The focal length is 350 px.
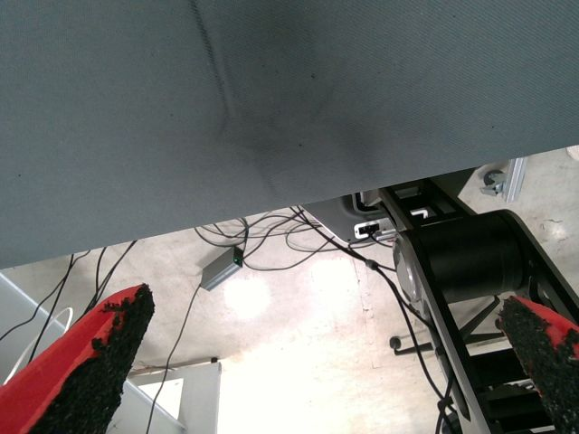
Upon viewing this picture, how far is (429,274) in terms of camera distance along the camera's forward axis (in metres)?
0.471

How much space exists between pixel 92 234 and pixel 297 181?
0.133 metres

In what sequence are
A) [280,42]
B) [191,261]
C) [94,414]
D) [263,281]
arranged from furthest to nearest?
[263,281] > [191,261] > [280,42] > [94,414]

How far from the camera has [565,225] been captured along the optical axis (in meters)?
1.532

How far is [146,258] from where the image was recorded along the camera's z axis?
1425 mm

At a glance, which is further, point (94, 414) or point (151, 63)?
point (151, 63)

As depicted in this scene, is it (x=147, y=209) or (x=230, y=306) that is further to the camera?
(x=230, y=306)

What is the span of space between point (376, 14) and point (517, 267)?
451 millimetres

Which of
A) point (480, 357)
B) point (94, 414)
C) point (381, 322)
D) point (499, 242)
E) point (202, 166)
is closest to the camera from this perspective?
point (94, 414)

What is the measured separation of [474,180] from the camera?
51.03 inches

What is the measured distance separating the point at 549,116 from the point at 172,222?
23.3cm

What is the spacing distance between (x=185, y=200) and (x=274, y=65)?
0.095 m

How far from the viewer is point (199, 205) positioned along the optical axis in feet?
0.708

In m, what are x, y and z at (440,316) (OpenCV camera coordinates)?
(0.179, 0.118, 0.433)

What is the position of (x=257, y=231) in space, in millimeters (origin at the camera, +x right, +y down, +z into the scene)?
(-150, 46, 1389)

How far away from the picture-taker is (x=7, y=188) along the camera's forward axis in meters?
0.194

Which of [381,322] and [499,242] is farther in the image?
[381,322]

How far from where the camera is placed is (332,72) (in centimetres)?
17.1

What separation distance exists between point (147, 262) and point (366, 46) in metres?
1.453

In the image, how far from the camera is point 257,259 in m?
1.496

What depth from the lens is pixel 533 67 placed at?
17.9cm

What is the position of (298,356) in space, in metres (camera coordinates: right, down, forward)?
(0.015, 0.804, 2.067)
